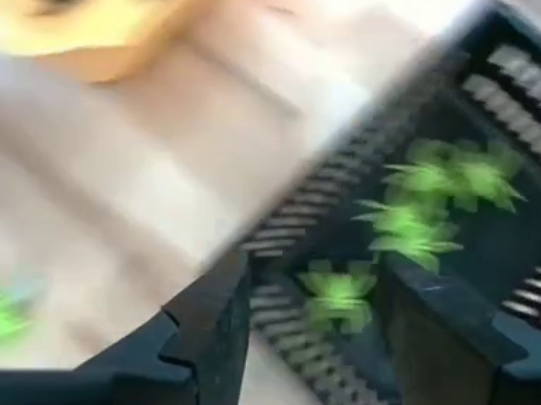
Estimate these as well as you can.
I need to know which is nearer the camera, the spot at pixel (305, 384) or the black tray seen at (537, 216).
The spot at pixel (305, 384).
Estimate the distance from the camera to the spot at pixel (516, 100).
0.195 m.
Identify whichever of the spot at pixel (232, 287) and the spot at pixel (119, 394) lies farther from the camera.
The spot at pixel (232, 287).
Please determine how far apart the spot at pixel (185, 329) and the black tray seen at (537, 216) are.
0.194 m.
Which one is less deep in the scene, the spot at pixel (401, 105) or the spot at pixel (302, 398)?
The spot at pixel (401, 105).
Range to the spot at pixel (185, 329)?
0.068 m.
How much distance lies between the spot at pixel (305, 384) and the spot at pixel (232, 287), point to point?
0.097 m.
